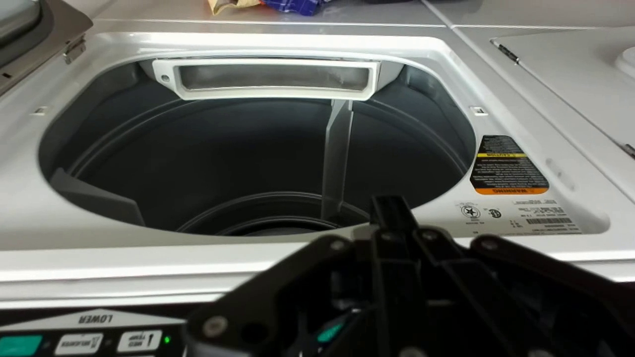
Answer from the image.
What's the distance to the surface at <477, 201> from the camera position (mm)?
Around 363 millimeters
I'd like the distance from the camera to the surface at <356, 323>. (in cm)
Around 8.9 centimeters
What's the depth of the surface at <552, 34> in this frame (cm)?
Around 68.8 centimeters
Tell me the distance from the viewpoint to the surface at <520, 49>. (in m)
Around 0.626 meters
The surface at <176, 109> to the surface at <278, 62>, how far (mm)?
Around 239 millimeters
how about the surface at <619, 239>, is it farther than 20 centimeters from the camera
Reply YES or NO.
YES
